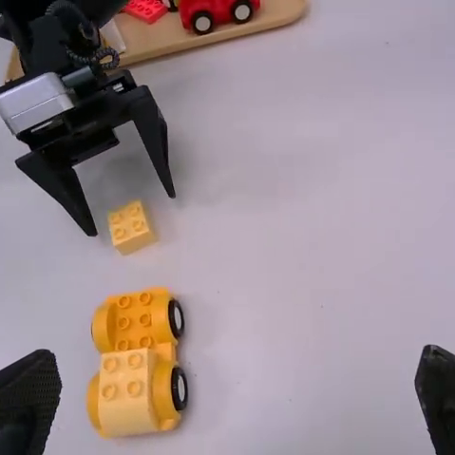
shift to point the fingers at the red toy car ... 1.6 inches left, then 4.4 inches up
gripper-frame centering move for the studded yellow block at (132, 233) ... 3.3 inches left, then 2.4 inches down
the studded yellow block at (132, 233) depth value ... 12.1 inches
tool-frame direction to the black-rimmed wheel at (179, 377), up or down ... down
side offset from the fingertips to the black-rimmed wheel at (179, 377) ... 1.5 inches left
